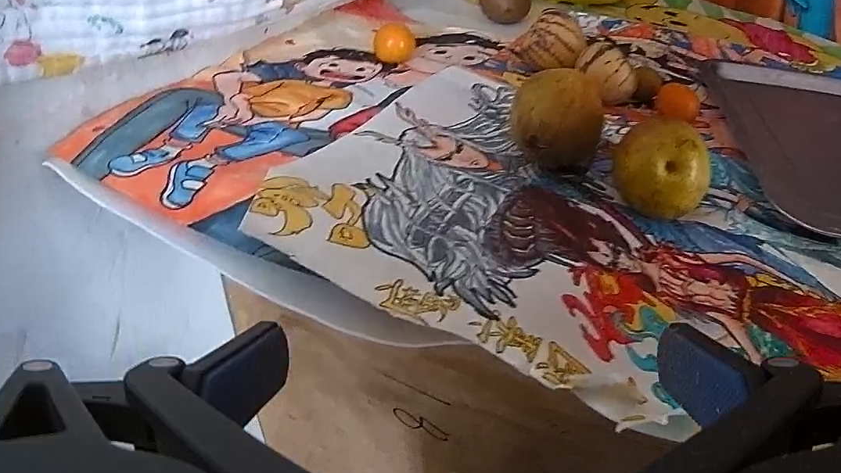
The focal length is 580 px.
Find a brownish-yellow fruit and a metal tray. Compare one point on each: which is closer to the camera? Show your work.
Brownish-yellow fruit: at (556, 112), depth ≈ 30.3 cm
Metal tray: at (830, 150), depth ≈ 39.1 cm
Compare the depths: 30.3 < 39.1
Closer: brownish-yellow fruit
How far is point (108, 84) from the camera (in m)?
0.32
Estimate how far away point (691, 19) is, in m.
0.72
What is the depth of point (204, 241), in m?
0.24
